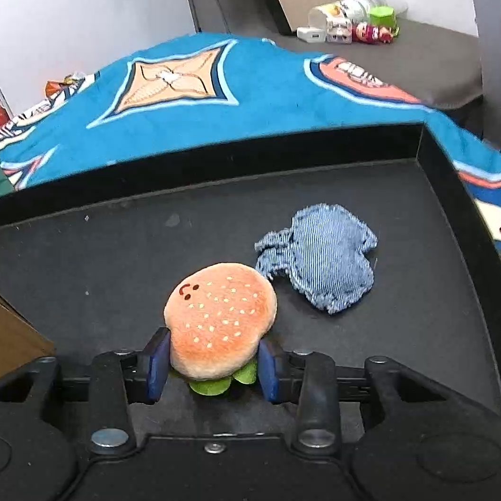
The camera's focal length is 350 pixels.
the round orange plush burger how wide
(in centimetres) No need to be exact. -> 4
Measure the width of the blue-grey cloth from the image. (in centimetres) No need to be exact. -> 6
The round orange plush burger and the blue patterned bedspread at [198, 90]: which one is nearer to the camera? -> round orange plush burger
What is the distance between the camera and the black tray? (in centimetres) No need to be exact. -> 24
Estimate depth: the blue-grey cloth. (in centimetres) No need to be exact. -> 18
